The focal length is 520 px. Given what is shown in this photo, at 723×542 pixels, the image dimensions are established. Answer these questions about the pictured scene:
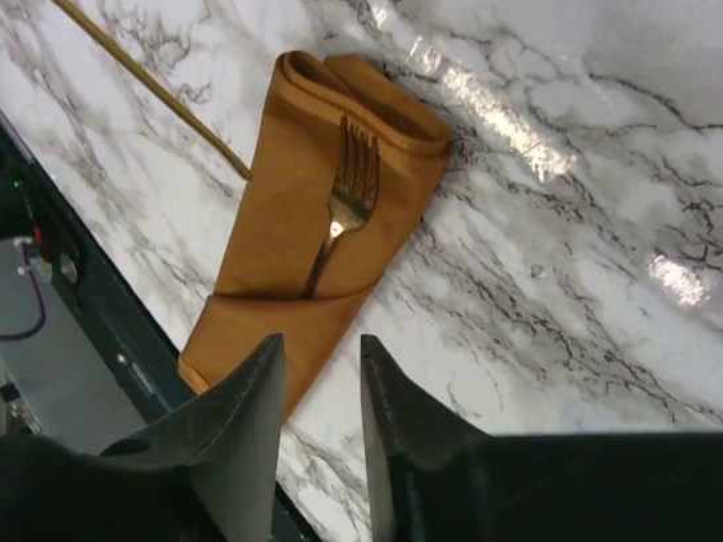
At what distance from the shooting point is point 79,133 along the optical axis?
40.5cm

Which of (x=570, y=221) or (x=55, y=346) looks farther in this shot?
(x=55, y=346)

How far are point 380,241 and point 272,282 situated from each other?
80 mm

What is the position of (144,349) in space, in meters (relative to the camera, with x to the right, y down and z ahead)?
(-0.195, 0.071, 0.461)

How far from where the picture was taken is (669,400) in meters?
0.189

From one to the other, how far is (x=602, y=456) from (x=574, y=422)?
0.662 feet

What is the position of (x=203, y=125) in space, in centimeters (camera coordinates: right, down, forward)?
(-9.3, -8.5, 30.2)

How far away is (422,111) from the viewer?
0.668 feet

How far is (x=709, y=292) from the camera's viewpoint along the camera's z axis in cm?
17.0

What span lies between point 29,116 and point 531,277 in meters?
0.459

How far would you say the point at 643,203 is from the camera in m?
0.173

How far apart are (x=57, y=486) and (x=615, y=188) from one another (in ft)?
0.595

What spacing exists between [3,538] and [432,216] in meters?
0.205

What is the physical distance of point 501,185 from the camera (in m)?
0.201

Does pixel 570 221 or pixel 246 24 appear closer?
pixel 570 221

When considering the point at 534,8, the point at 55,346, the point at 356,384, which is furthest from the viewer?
the point at 55,346

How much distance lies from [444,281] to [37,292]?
52.7 cm

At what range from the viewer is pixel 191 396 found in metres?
0.434

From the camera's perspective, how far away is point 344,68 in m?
0.215

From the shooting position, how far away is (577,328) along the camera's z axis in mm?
201

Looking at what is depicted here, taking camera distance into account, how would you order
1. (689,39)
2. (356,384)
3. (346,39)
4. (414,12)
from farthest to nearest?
(356,384), (346,39), (414,12), (689,39)

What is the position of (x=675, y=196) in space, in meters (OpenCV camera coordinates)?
(0.099, -0.023, 0.167)

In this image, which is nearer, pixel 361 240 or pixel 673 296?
pixel 673 296
